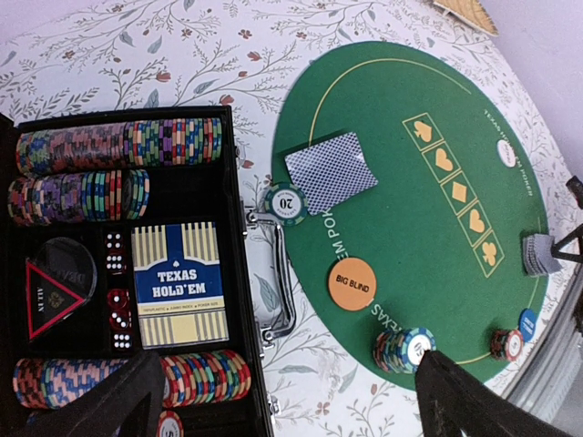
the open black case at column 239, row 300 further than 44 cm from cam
no
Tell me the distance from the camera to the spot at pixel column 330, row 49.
35.9 cm
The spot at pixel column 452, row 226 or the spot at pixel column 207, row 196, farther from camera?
the spot at pixel column 452, row 226
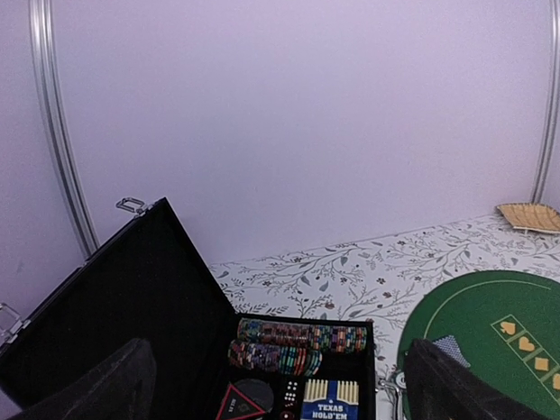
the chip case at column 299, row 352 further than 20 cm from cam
yes
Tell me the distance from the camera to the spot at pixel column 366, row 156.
58.4 cm
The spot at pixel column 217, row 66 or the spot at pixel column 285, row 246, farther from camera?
the spot at pixel column 285, row 246
